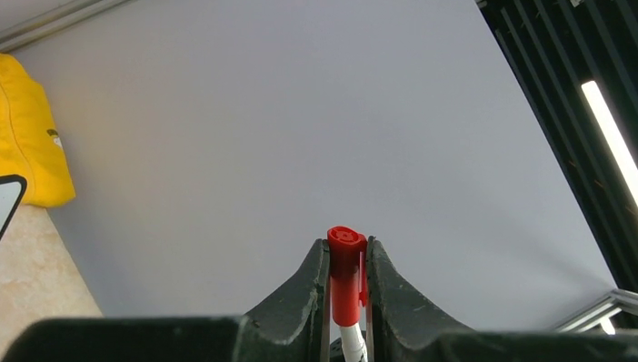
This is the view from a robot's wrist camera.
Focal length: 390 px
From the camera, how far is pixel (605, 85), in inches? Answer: 79.9
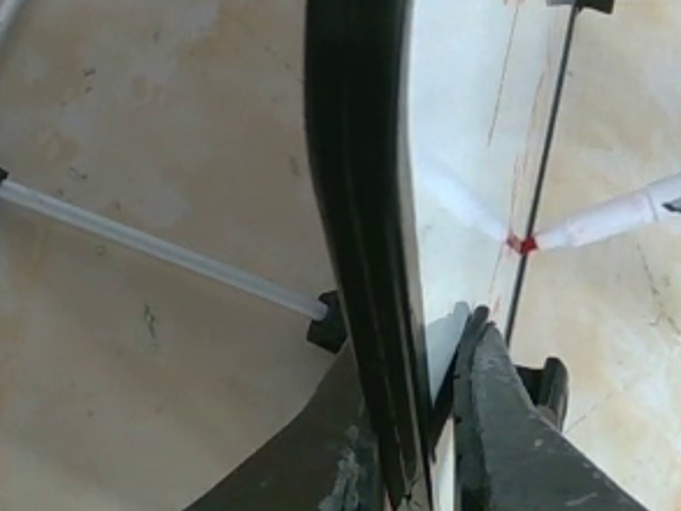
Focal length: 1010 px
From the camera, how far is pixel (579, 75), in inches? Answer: 13.4
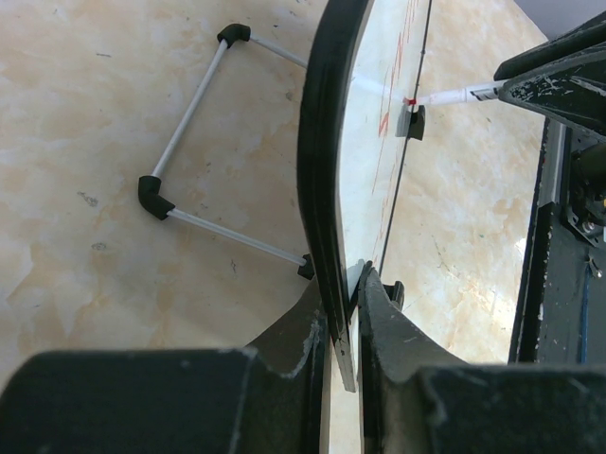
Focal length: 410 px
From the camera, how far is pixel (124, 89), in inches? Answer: 9.8
